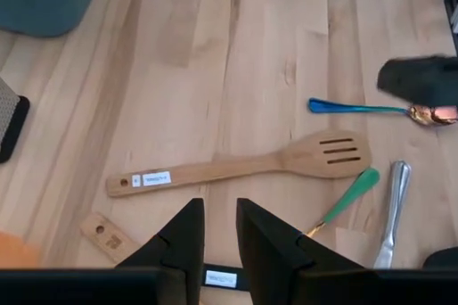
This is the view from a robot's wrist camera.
> I'm aiming for the green-handled utensil at (367, 179): left or right from here? Reply in plain English.
Aligning the TCP with the green-handled utensil at (367, 179) requires a shift to the right.
> How far across, left or right, is the wooden handle at (140, 182) from the jaws in centimetres? Reply in plain English.
The sideways correction needed to align the end effector with the wooden handle at (140, 182) is 6.6 centimeters to the left.
> how far till the fingertips are even with the green-handled utensil at (367, 179)
I need it in centimetres. Reply in plain English.
To be level with the green-handled utensil at (367, 179), the gripper must still advance 20.8 centimeters.
> Sideways distance, fingertips to the pale wooden slotted spatula at (330, 154) in centimetres? Reply in plain English.
In the left-right direction, the pale wooden slotted spatula at (330, 154) is displaced from the claw by 14.6 centimeters to the right.
